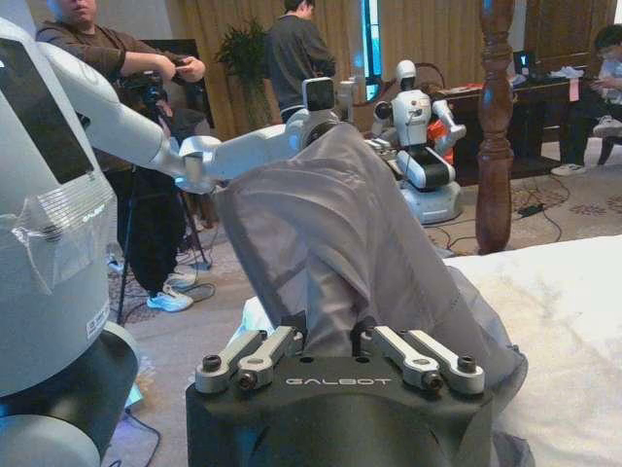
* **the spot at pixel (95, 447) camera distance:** 0.42 meters.
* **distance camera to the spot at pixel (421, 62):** 4.89 meters.
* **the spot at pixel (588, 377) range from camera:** 0.56 meters.
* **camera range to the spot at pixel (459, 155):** 3.33 meters.
